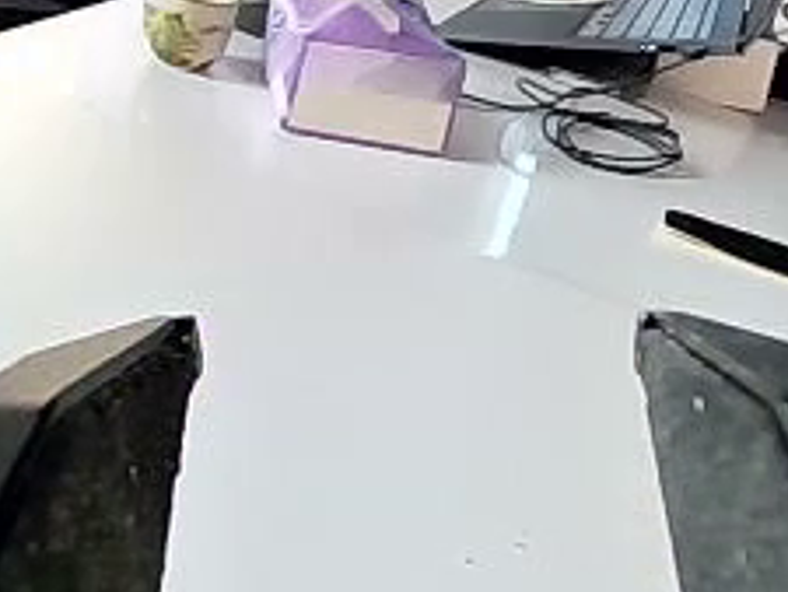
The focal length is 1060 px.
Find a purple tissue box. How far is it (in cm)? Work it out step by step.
Pixel: (348, 82)
Opposite edges: (266, 49), (459, 81)
Apparent size = sqrt((459 - 266)^2 + (81 - 49)^2) = 196 px
Actual size ≈ 10.8 cm
Depth = focal length * actual size / apparent size = 1060 * 10.8 / 196 = 58.4 cm
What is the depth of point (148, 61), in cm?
61.6
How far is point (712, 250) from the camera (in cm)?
58.6
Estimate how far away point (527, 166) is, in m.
0.626
